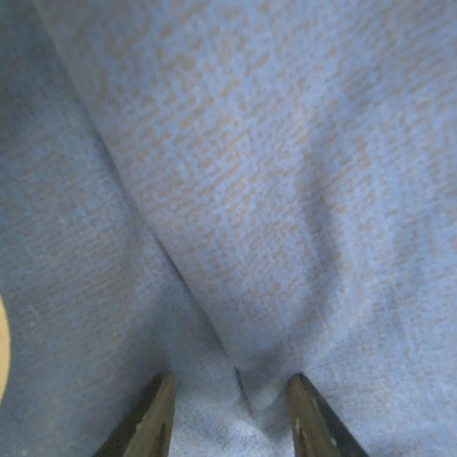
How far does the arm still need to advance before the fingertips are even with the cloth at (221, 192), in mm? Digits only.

6

